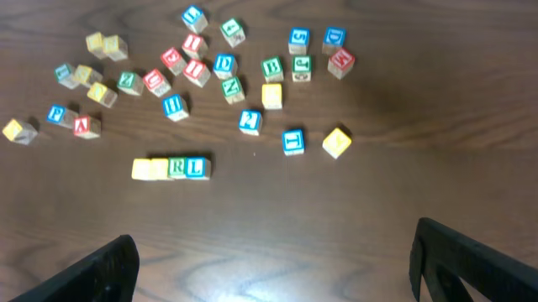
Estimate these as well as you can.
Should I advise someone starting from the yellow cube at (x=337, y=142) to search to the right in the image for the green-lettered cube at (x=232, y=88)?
No
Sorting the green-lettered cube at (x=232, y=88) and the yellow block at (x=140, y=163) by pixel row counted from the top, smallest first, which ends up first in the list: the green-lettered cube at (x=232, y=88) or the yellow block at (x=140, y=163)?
The green-lettered cube
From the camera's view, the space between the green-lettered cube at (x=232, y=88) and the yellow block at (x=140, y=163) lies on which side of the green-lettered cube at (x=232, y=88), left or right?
Left
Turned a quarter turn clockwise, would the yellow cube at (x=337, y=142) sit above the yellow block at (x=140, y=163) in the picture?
No
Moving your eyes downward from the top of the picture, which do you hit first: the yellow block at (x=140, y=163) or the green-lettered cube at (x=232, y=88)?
The green-lettered cube
